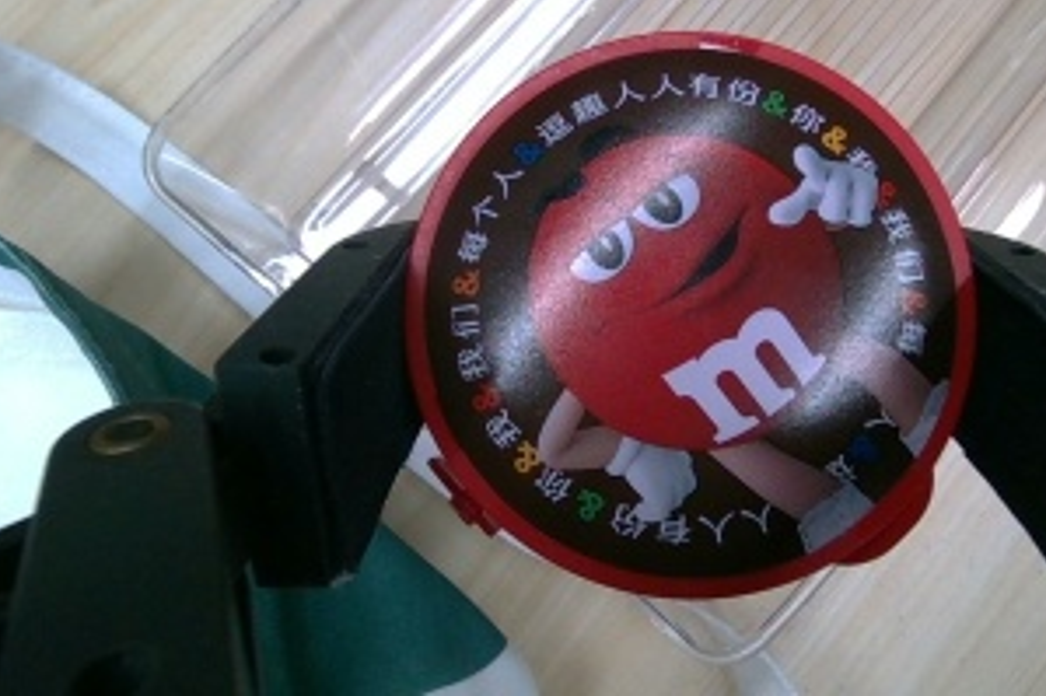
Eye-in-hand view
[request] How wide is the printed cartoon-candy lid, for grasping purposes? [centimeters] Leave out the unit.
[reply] 5.7
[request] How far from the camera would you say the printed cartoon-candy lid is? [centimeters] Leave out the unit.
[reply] 7.4
